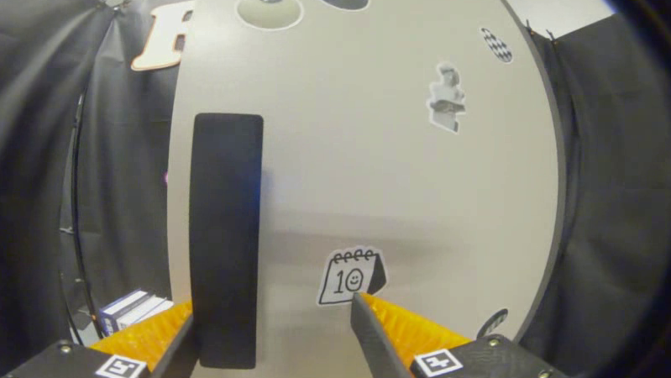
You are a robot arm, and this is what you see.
> Estimate how far from the lens the spot at 51,187 is. I need it in mm.
437
> Say the depth of the small box at pixel 128,302. I need it in mm.
385
> How far from the camera would you say the spot at 167,111 is? I need it in mm.
565
